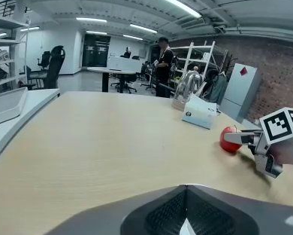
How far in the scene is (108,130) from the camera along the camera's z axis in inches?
12.94

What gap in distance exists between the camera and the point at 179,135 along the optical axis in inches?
13.60

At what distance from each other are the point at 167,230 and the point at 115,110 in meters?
0.438

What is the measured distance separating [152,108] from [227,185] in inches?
17.33

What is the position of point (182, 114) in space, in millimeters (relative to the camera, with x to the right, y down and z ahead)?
(168, -19, 526)

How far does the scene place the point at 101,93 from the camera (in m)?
0.649

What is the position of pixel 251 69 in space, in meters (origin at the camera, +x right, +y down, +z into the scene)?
(1.946, -1.049, 1.541)

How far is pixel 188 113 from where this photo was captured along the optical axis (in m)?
0.435

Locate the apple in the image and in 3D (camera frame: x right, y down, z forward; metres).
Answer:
[229,146], at (0.243, 0.084, 0.268)

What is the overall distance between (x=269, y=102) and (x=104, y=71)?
3424 mm

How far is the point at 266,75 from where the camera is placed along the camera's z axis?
155.3 cm

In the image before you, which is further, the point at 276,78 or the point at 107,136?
the point at 276,78

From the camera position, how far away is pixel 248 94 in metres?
1.700

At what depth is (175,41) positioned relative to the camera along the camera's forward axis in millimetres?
4880

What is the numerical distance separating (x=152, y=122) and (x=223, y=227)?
370mm

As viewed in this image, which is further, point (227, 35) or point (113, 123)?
point (227, 35)

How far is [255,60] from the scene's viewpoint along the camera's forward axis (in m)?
1.774

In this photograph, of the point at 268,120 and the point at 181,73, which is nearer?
the point at 268,120
